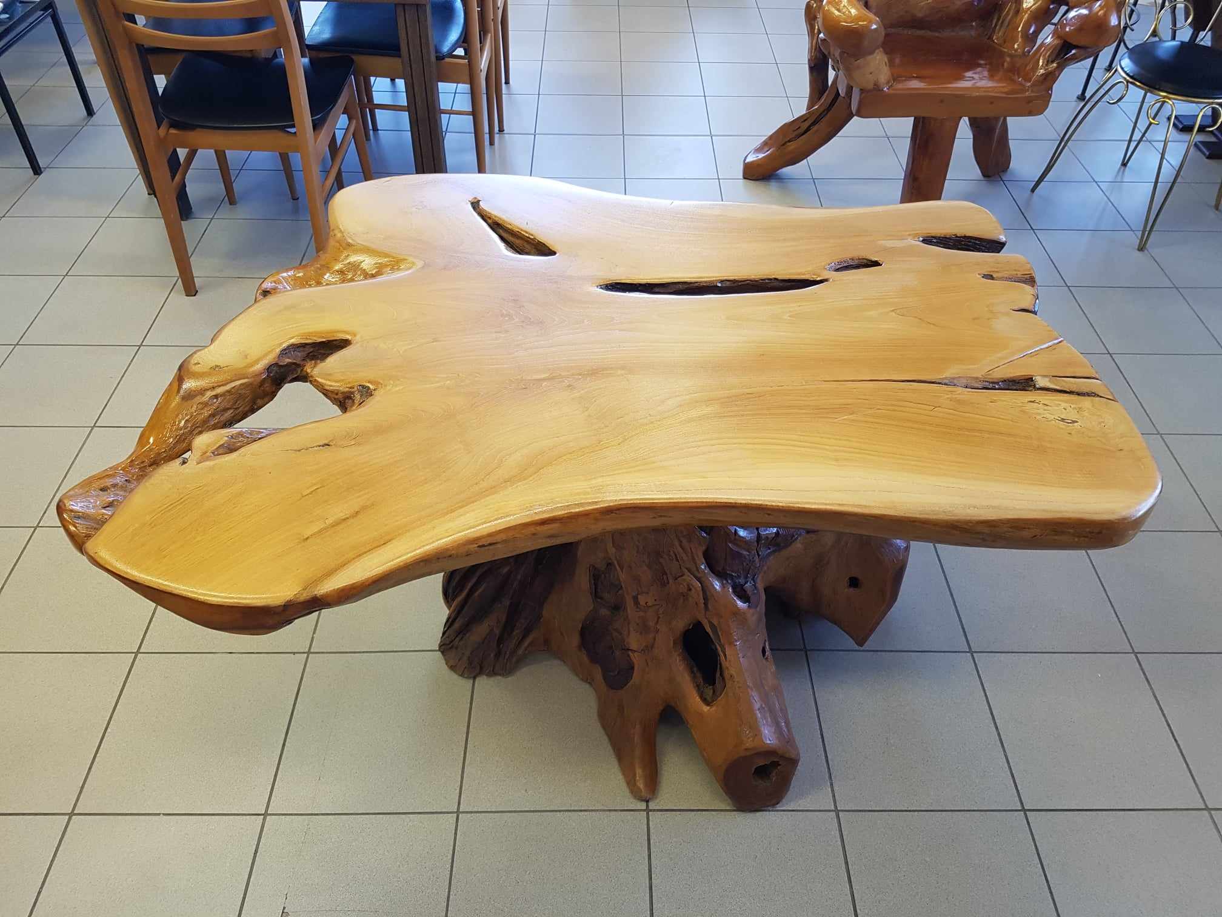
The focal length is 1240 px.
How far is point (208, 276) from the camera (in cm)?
303.2
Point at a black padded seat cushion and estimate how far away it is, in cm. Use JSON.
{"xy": [247, 91], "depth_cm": 281.6}
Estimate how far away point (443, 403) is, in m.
1.643
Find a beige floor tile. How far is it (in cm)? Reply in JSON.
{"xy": [193, 735], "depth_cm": 206.3}
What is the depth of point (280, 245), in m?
3.144
